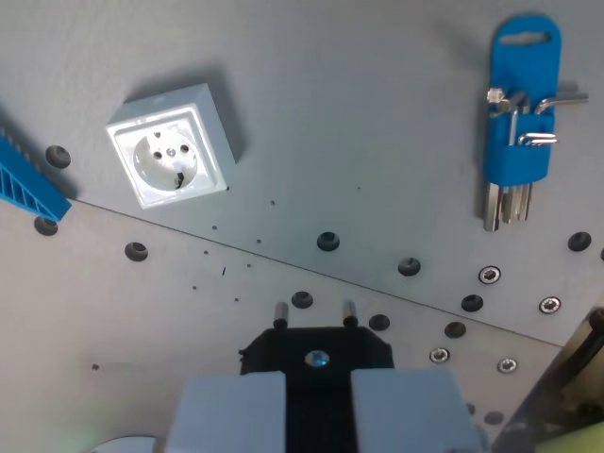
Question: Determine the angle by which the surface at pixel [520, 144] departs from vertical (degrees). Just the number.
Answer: 76

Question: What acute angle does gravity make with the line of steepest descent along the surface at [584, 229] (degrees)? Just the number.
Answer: 90

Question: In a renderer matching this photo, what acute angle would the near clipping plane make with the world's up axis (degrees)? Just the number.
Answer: 62

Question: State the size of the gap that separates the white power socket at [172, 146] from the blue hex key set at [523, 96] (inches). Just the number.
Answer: 6.6

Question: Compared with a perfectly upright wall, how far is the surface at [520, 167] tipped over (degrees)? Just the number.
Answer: 74

